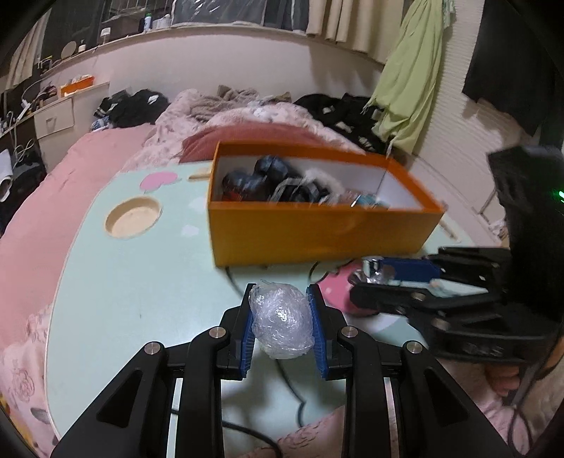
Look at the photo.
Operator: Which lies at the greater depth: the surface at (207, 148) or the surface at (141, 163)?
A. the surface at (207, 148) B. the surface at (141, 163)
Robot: B
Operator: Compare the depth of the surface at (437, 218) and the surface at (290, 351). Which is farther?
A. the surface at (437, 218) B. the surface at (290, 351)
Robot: A
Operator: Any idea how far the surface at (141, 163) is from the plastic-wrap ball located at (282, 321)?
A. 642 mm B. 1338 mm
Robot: A
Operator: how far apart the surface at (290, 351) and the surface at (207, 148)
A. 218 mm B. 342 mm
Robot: B
